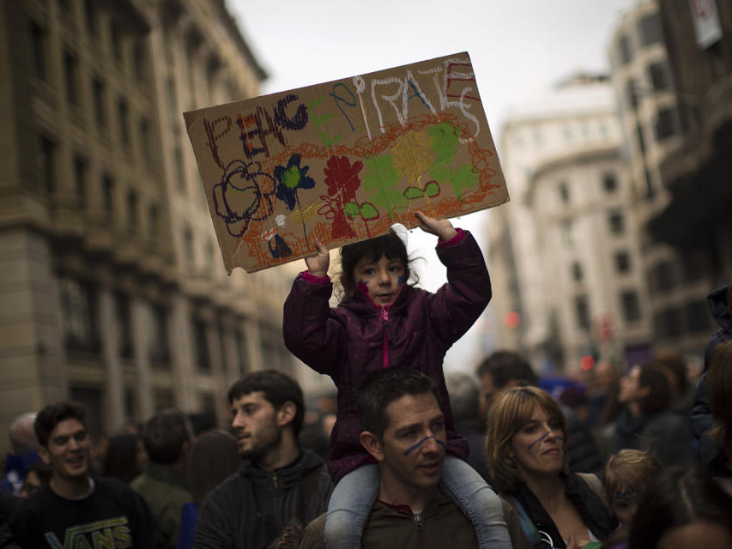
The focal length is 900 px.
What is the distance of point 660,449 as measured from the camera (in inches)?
265

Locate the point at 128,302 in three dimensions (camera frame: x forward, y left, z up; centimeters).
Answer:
(2633, 692, -81)

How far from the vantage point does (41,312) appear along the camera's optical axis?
1928cm

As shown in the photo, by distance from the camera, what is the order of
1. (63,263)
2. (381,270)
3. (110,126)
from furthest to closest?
1. (110,126)
2. (63,263)
3. (381,270)

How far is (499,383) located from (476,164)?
9.25 ft

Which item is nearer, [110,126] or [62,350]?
[62,350]

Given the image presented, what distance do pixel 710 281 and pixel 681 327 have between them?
62.3ft

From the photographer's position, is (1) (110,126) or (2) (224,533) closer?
(2) (224,533)

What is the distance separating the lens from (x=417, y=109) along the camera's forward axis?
4.31m

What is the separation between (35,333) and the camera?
1874 centimetres

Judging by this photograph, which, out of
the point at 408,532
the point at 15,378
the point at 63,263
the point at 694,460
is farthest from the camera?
the point at 63,263

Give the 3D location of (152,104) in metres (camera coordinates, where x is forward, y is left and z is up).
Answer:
(31.73, 7.49, 5.97)

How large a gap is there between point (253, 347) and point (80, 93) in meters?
22.0

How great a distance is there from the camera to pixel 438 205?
13.9 ft

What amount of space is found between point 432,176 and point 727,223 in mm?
30903

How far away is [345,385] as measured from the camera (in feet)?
12.9

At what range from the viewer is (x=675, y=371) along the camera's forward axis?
788 centimetres

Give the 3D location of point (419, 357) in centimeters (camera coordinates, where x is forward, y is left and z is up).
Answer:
(397, -23, -36)

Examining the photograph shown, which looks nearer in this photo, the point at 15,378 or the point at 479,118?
the point at 479,118

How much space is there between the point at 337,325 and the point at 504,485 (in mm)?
1171

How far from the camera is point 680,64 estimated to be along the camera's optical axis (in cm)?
3304

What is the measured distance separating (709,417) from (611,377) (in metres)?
6.31

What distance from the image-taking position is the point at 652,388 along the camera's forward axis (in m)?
7.06
